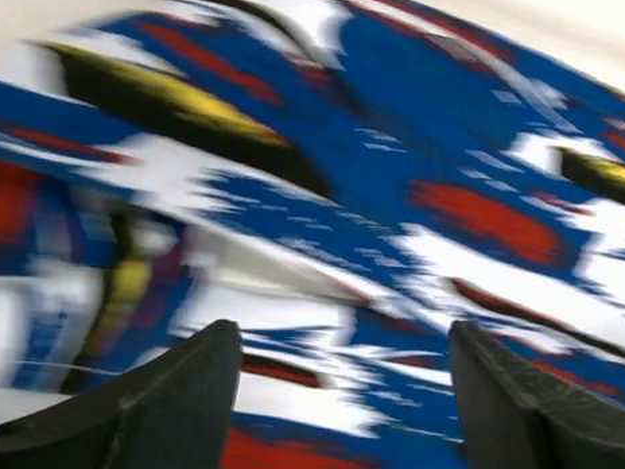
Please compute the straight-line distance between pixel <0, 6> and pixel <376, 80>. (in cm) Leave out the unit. 20.3
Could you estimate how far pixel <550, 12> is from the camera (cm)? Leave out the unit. 34.5
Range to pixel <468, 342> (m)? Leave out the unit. 0.119
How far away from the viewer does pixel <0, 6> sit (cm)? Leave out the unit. 30.2
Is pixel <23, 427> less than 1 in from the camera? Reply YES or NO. NO
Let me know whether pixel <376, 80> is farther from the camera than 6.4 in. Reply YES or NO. YES
